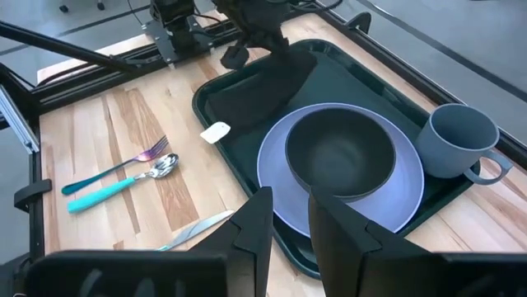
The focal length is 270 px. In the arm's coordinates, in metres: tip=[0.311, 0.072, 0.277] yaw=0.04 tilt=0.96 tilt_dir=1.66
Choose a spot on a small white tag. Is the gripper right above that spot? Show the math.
Small white tag: at (212, 134)
Spot straight below the gripper: (288, 291)
Offset right in the image ≈ -0.126 m
Offset up in the image ≈ 0.254 m
Image right, in the arm's axes = (cos(yaw), sin(yaw)) = (cos(0.04), sin(0.04)) = (0.999, 0.040)
Image up, in the arm's axes = (-sin(yaw), cos(yaw)) = (-0.040, 0.999)
Move = offset right × image right + offset up × image up = -0.126 × (0.999, 0.040) + 0.254 × (-0.040, 0.999) = (-0.136, 0.249) m
Target = tip + move = (0.311, 0.072) + (-0.136, 0.249) = (0.175, 0.321) m
Length of the move = √((-0.136)² + 0.249²) = 0.284 m
Lined up (within 0.02 m)? 0.284 ≥ 0.02, so no
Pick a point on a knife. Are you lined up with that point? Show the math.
Knife: at (194, 229)
Spot straight below the gripper: (288, 291)
Offset right in the image ≈ -0.139 m
Offset up in the image ≈ 0.085 m
Image right, in the arm's axes = (cos(yaw), sin(yaw)) = (cos(0.04), sin(0.04)) = (0.999, 0.040)
Image up, in the arm's axes = (-sin(yaw), cos(yaw)) = (-0.040, 0.999)
Move = offset right × image right + offset up × image up = -0.139 × (0.999, 0.040) + 0.085 × (-0.040, 0.999) = (-0.142, 0.079) m
Target = tip + move = (0.311, 0.072) + (-0.142, 0.079) = (0.169, 0.151) m
Length of the move = √((-0.142)² + 0.079²) = 0.162 m
Lined up (within 0.02 m)? 0.162 ≥ 0.02, so no
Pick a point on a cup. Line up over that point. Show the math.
Cup: at (458, 137)
Spot straight below the gripper: (288, 291)
Offset right in the image ≈ 0.269 m
Offset up in the image ≈ 0.201 m
Image right, in the arm's axes = (cos(yaw), sin(yaw)) = (cos(0.04), sin(0.04)) = (0.999, 0.040)
Image up, in the arm's axes = (-sin(yaw), cos(yaw)) = (-0.040, 0.999)
Move = offset right × image right + offset up × image up = 0.269 × (0.999, 0.040) + 0.201 × (-0.040, 0.999) = (0.261, 0.212) m
Target = tip + move = (0.311, 0.072) + (0.261, 0.212) = (0.572, 0.284) m
Length of the move = √(0.261² + 0.212²) = 0.336 m
Lined up already (within 0.02 m)? 0.336 ≥ 0.02, so no
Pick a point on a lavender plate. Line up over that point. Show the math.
Lavender plate: at (389, 206)
Spot straight below the gripper: (288, 291)
Offset right in the image ≈ 0.151 m
Offset up in the image ≈ 0.107 m
Image right, in the arm's axes = (cos(yaw), sin(yaw)) = (cos(0.04), sin(0.04)) = (0.999, 0.040)
Image up, in the arm's axes = (-sin(yaw), cos(yaw)) = (-0.040, 0.999)
Move = offset right × image right + offset up × image up = 0.151 × (0.999, 0.040) + 0.107 × (-0.040, 0.999) = (0.147, 0.113) m
Target = tip + move = (0.311, 0.072) + (0.147, 0.113) = (0.458, 0.185) m
Length of the move = √(0.147² + 0.113²) = 0.185 m
Lined up already (within 0.02 m)? 0.185 ≥ 0.02, so no
